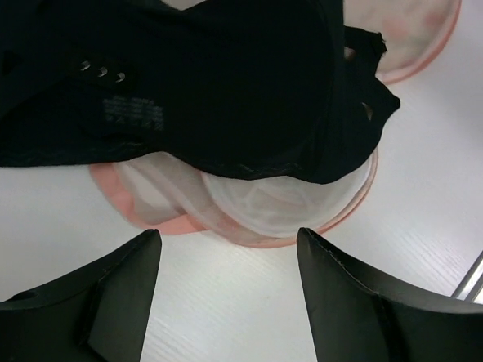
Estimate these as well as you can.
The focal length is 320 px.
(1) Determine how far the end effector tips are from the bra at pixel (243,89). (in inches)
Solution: 5.0
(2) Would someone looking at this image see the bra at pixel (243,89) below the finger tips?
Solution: no
